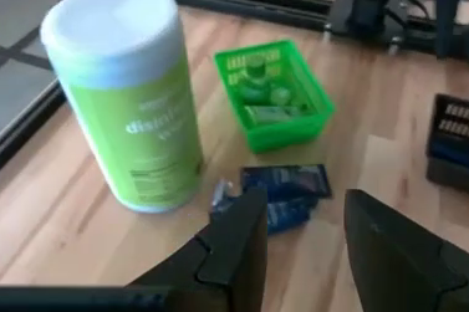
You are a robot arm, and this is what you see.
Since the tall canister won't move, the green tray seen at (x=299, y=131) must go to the left in the image to meet it.
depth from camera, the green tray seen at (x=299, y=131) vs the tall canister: farther
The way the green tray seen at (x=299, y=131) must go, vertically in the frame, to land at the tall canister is up.
